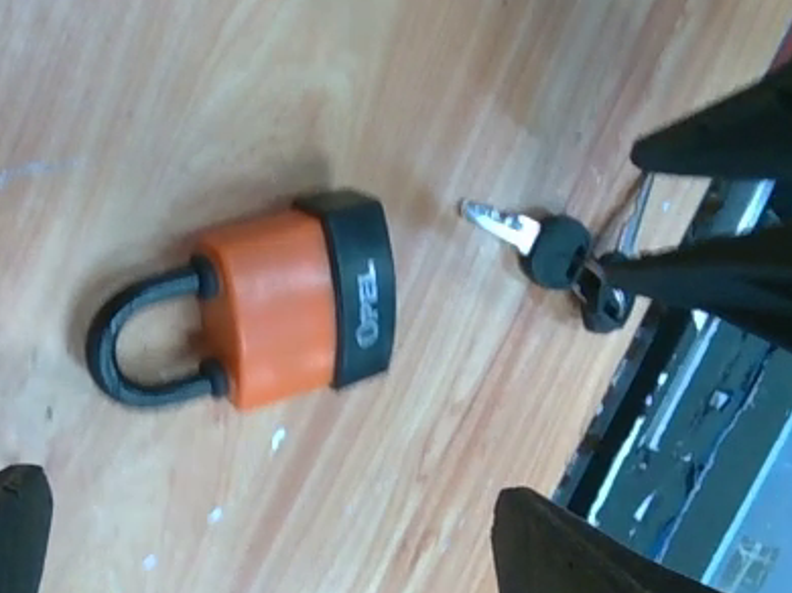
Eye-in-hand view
[request] Give me a length estimate for the lock at (289, 273). I need it in inches.
[reply] 2.8
[request] To pick up the lock at (289, 273), how wide is it across, in inches?
[reply] 1.6
[request] Out of the key at (551, 242) and the lock at (289, 273), which is closer in?
[reply] lock
[request] How far apart are the key at (551, 242) and the lock at (289, 273) in real space, point to point, in inches?
[reply] 4.2
